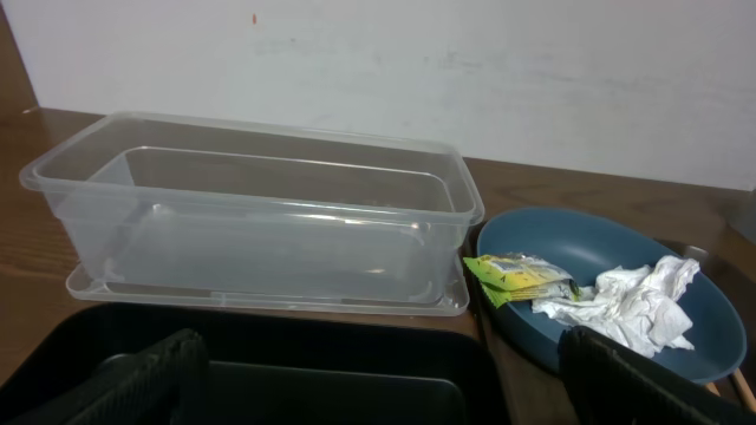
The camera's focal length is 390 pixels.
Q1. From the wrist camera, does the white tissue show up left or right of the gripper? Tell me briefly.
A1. Right, no doubt.

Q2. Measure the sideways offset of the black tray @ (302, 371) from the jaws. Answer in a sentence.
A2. I'd say 54 millimetres left.

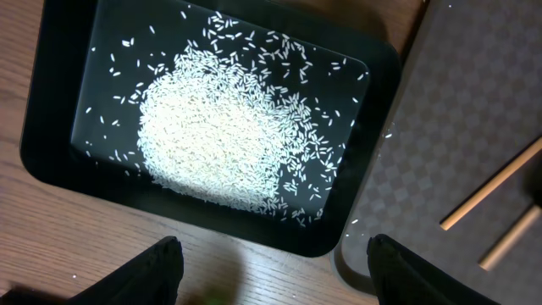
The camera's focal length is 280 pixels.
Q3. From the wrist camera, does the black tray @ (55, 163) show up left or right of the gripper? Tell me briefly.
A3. Left, no doubt.

